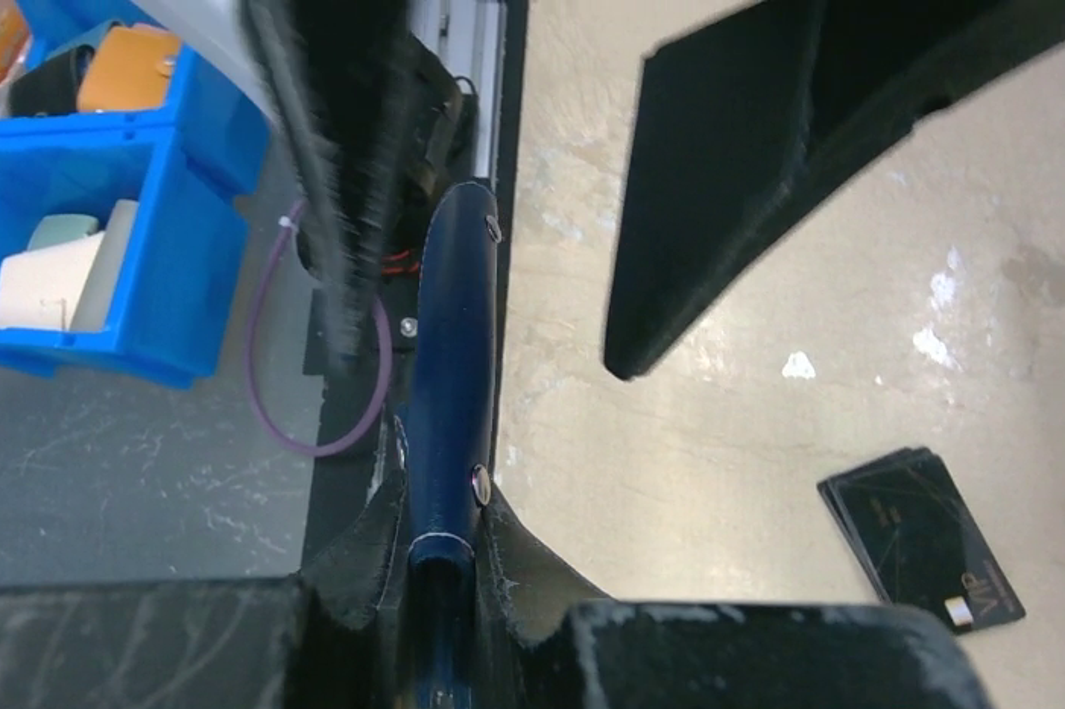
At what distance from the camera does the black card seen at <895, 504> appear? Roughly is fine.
34 cm
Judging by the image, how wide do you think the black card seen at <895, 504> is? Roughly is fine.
6 cm
